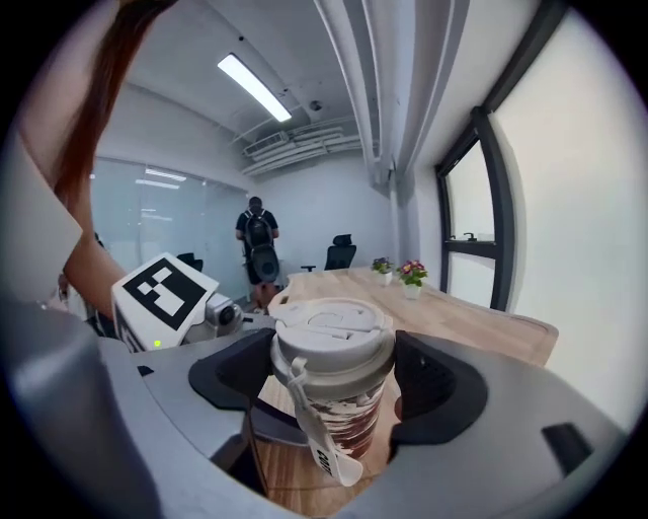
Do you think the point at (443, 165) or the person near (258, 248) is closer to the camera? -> point at (443, 165)
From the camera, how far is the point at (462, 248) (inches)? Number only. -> 45.6
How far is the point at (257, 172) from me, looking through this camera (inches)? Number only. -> 125.8
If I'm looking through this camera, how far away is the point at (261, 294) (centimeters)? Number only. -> 223.2
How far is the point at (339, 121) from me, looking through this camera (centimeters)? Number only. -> 225.7
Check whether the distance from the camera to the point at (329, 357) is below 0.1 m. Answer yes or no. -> Yes.
